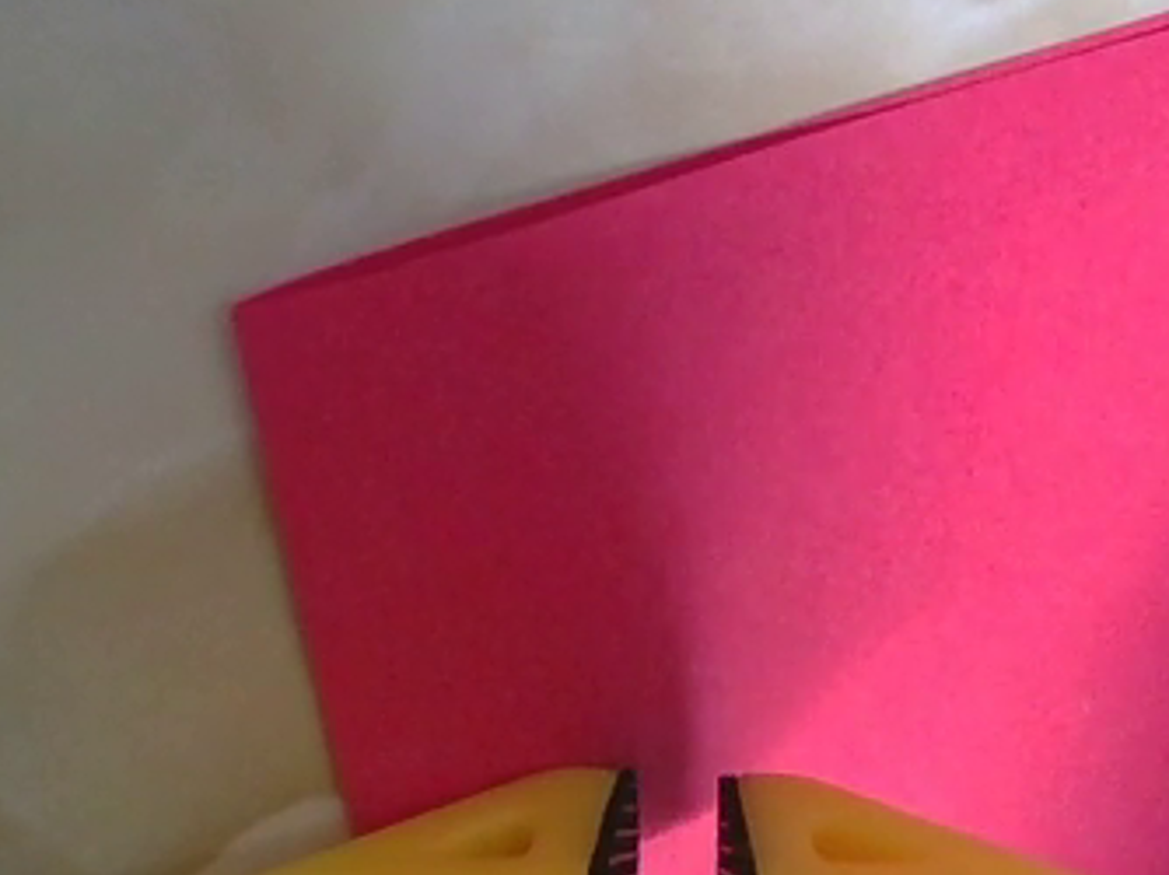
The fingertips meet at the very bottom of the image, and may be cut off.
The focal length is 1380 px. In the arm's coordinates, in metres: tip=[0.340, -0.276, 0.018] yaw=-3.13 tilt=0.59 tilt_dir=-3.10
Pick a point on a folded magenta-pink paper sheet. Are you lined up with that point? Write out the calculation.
Folded magenta-pink paper sheet: at (862, 502)
Spot straight below the gripper: (663, 823)
Error right in the picture ~ 0.015 m
Error up in the picture ~ 0.021 m
Picture right, in the arm's axes = (cos(yaw), sin(yaw)) = (cos(-3.13), sin(-3.13)) = (-1.000, -0.012)
Picture up, in the arm's axes = (-sin(yaw), cos(yaw)) = (0.012, -1.000)
Move = error right * picture right + error up * picture up = 0.015 * (-1.000, -0.012) + 0.021 * (0.012, -1.000) = (-0.015, -0.021) m
Target = tip + move = (0.340, -0.276) + (-0.015, -0.021) = (0.325, -0.297) m
Distance to move = sqrt((-0.015)**2 + (-0.021)**2) = 0.026 m
Lined up (within 0.02 m)? 0.026 >= 0.02, so no
